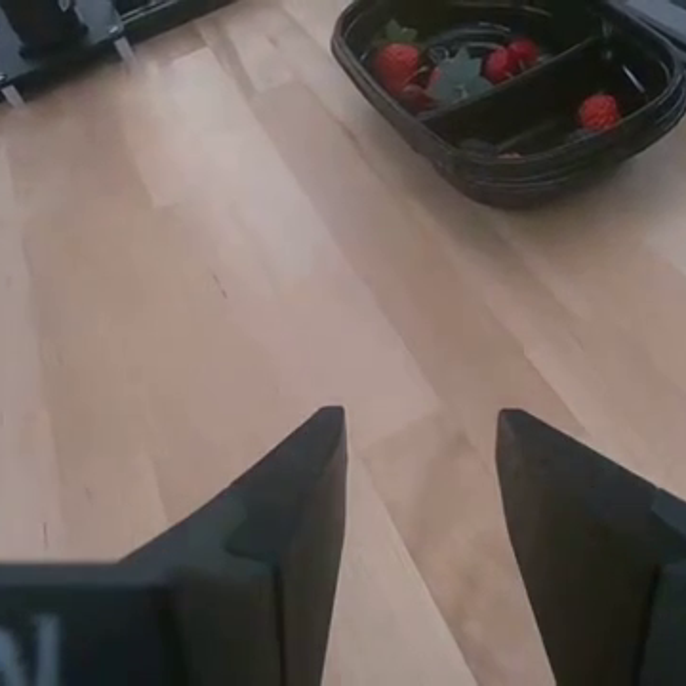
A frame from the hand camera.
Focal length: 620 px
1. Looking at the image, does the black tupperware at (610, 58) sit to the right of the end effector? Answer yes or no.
yes
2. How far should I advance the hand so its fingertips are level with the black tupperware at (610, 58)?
The black tupperware at (610, 58): 32.0 cm.
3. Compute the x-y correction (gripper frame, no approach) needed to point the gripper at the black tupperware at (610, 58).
Go 13.5 cm right and 8.7 cm up.
